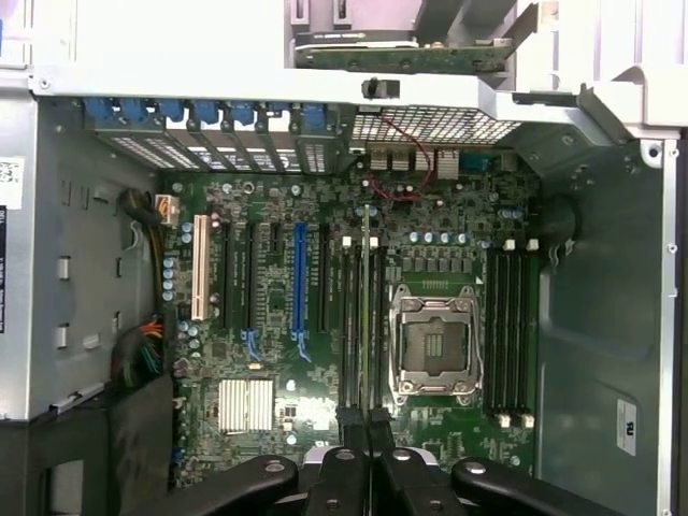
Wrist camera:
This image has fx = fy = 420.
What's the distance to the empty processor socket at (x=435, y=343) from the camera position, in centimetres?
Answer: Approximately 36.0 cm.
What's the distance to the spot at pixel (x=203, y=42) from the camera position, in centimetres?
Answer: Approximately 37.6 cm.
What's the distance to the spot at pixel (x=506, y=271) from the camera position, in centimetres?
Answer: Approximately 36.3 cm.
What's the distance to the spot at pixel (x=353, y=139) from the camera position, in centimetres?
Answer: Approximately 32.3 cm.
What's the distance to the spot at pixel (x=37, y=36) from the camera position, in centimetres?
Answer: Approximately 37.1 cm.
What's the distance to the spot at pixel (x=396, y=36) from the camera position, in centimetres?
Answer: Approximately 30.1 cm.
